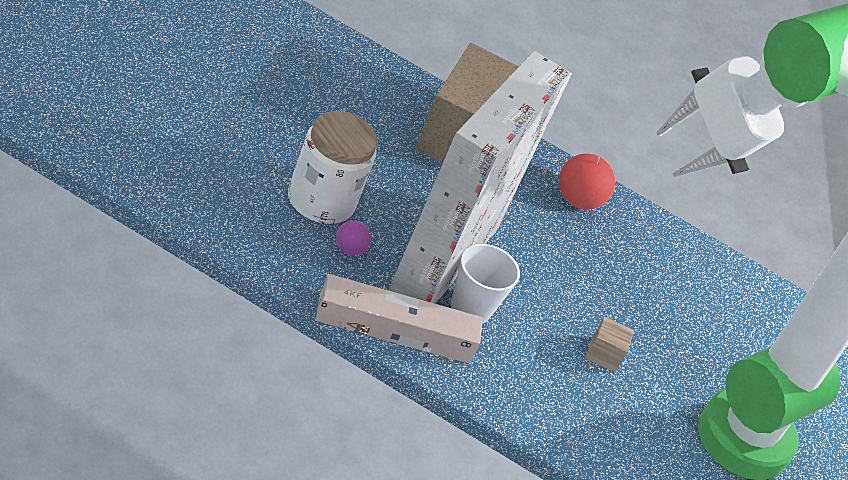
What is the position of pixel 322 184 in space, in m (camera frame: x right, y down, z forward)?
(-0.123, -0.067, 2.140)

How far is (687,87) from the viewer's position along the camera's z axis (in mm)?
3907

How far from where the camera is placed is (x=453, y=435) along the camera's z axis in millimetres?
3019

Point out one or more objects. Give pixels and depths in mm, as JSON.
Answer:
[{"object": "block", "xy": [609, 344], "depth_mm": 2140}, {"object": "ball", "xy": [353, 237], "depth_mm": 2139}]

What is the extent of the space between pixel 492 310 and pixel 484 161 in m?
0.250

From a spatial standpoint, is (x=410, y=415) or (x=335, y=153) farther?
(x=410, y=415)

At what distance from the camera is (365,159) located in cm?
212.7

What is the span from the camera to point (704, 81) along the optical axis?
6.618ft

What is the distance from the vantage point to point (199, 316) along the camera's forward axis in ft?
9.944

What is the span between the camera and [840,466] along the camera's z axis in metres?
2.172

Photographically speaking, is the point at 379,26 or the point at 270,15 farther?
the point at 379,26

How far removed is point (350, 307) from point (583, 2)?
209.8 centimetres

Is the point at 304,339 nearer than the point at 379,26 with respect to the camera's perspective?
Yes

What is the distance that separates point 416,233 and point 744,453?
1.537 feet

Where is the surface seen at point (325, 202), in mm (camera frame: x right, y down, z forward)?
(-120, -46, 2159)

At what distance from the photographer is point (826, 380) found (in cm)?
205.2

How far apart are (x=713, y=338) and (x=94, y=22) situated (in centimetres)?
90.6

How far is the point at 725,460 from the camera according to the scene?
2.100 metres
